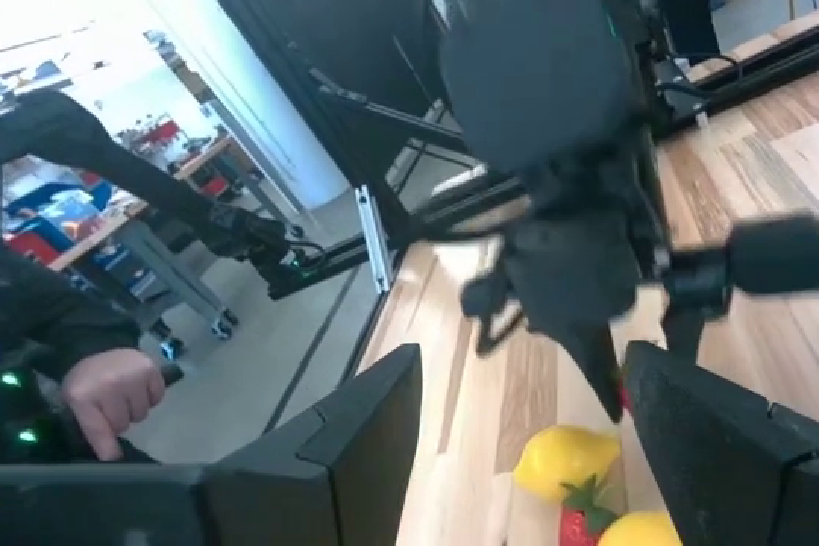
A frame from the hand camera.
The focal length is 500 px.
Prompt: Taking max over x of the image's centre point and the yellow toy lemon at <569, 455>, which would be picked, the centre or the object? Format: JSON
Response: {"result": "the object"}

Prompt: If the gripper's shell got scuffed by the red strawberry at <589, 517>, which side, right or left in the camera's view, would the scuff most likely be on? Format: JSON
Response: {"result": "right"}

Prompt: If I poke the red strawberry at <589, 517> on its left side, will it slide toward the centre of the photo? Format: JSON
Response: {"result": "no"}

